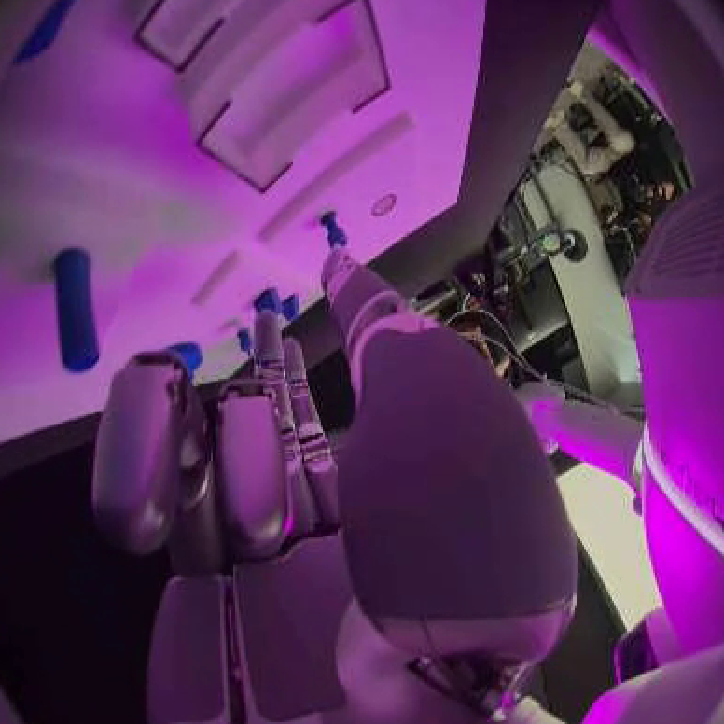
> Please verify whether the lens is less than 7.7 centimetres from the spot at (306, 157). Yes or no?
no
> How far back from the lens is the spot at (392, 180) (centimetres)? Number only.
16.9
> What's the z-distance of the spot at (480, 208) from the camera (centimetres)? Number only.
32.0
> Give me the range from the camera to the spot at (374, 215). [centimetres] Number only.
19.9
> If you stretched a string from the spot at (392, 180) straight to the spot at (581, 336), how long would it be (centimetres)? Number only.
296.7
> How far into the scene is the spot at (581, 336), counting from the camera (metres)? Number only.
2.064
